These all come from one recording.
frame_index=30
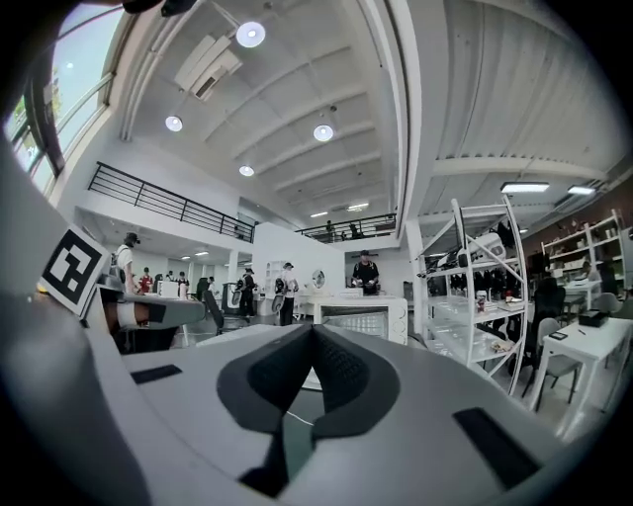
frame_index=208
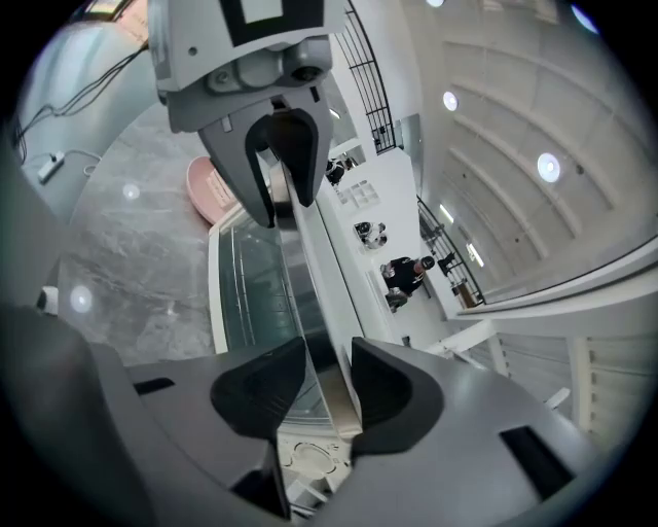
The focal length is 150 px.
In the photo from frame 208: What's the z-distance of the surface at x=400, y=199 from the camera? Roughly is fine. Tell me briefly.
Somewhere near 370 centimeters.
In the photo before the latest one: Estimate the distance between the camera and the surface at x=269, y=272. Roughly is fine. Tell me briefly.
497 centimeters, roughly.
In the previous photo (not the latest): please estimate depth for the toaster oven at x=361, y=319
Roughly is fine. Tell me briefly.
83 centimeters or so.
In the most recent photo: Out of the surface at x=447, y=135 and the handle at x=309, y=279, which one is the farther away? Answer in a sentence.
The surface at x=447, y=135 is more distant.
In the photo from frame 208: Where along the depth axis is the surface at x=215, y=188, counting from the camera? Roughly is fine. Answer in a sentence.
That's 32 centimeters.
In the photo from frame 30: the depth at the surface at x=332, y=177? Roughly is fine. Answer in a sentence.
It's about 577 centimeters away.
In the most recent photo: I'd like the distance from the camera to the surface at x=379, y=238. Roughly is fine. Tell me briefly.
366 centimeters.
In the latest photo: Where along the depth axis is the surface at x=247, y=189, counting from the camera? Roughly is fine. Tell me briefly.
10 centimeters or so.
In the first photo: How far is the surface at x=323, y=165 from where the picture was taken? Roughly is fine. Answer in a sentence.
I'd say 532 centimeters.
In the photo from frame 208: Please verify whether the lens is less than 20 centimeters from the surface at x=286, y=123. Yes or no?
yes
